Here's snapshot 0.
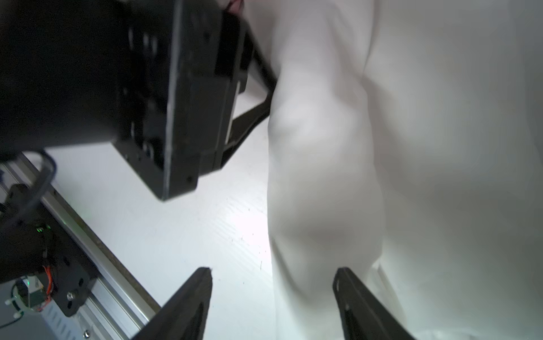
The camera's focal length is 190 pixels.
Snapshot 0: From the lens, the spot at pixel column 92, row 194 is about twenty-five centimetres away.
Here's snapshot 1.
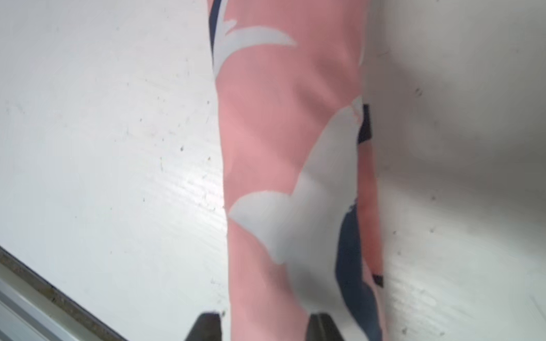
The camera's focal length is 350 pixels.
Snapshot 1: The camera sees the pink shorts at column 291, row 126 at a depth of twelve centimetres.
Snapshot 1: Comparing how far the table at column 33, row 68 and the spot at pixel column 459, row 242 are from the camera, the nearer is the spot at pixel column 459, row 242.
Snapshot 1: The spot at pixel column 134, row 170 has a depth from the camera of twenty-two centimetres.
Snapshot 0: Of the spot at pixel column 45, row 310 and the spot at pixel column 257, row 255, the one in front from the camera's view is the spot at pixel column 257, row 255.
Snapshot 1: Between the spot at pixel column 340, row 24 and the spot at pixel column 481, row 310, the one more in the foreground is the spot at pixel column 340, row 24.
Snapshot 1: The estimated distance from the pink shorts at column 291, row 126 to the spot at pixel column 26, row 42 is twenty-three centimetres.
